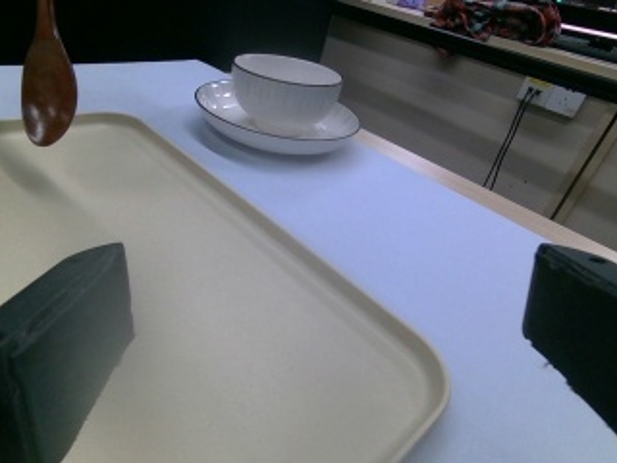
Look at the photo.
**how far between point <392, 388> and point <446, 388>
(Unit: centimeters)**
2.6 cm

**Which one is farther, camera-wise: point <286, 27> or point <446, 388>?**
point <286, 27>

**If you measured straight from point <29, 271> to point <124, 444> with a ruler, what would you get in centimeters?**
12.1 cm

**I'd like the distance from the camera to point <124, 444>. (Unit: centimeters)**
16.3 cm

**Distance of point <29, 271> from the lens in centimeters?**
22.7 cm

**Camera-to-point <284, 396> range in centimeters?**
19.6 cm

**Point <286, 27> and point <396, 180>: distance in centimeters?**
93.2 cm

